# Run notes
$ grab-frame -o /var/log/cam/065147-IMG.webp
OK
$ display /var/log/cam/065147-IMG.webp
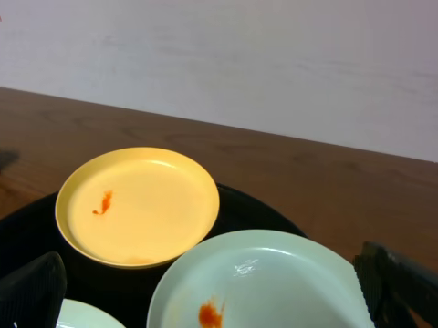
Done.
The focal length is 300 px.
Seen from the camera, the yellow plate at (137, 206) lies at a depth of 35 cm.
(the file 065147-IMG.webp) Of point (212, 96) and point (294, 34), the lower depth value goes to point (294, 34).
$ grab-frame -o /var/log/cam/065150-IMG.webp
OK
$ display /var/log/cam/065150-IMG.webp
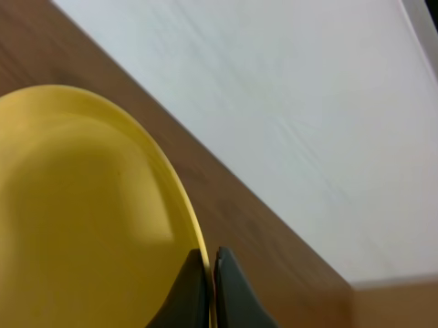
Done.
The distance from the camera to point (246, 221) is 58 cm.
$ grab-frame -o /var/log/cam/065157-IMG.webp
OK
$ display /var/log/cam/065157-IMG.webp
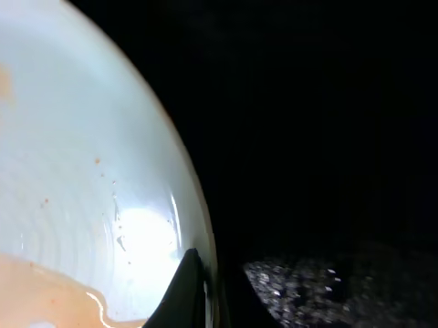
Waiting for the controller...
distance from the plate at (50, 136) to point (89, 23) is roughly 4 cm
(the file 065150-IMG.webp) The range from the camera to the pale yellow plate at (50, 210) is 13 cm.
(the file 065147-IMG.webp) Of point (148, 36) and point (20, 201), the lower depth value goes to point (20, 201).
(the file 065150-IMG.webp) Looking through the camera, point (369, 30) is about 38 cm away.
